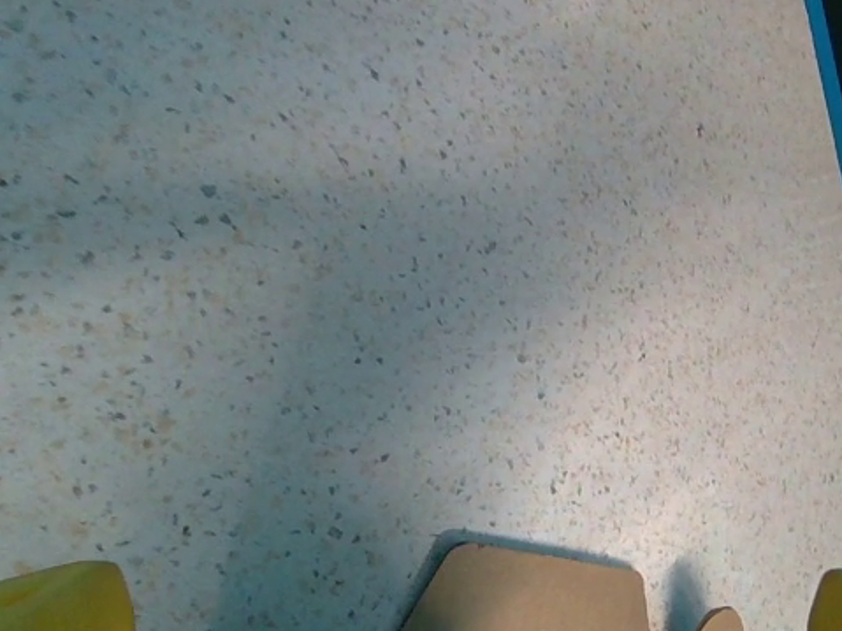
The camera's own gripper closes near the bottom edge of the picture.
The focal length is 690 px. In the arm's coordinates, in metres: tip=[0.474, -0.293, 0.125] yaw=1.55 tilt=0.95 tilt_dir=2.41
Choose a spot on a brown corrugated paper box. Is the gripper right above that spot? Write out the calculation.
Brown corrugated paper box: at (549, 630)
Going straight down, the gripper lands at: (177, 546)
Error right in the picture: about 0.140 m
Error up in the picture: about -0.037 m
Picture right, in the arm's axes = (cos(yaw), sin(yaw)) = (cos(1.55), sin(1.55)) = (0.021, 1.000)
Picture up, in the arm's axes = (-sin(yaw), cos(yaw)) = (-1.000, 0.021)
Move = error right * picture right + error up * picture up = 0.140 * (0.021, 1.000) + (-0.037) * (-1.000, 0.021) = (0.040, 0.139) m
Target = tip + move = (0.474, -0.293) + (0.040, 0.139) = (0.514, -0.154) m
Distance to move = sqrt(0.040^2 + 0.139^2) = 0.145 m
Lined up (within 0.02 m)? 0.145 >= 0.02, so no
